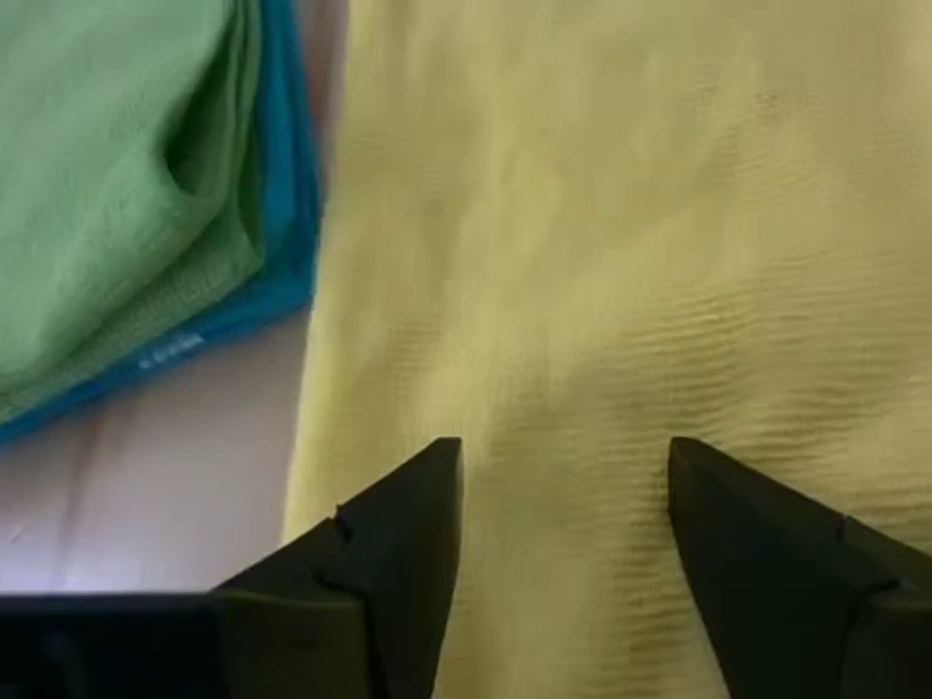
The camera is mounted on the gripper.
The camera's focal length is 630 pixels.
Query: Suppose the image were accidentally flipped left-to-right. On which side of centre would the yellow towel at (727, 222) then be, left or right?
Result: Left
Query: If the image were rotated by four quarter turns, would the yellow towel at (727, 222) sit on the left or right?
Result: Right
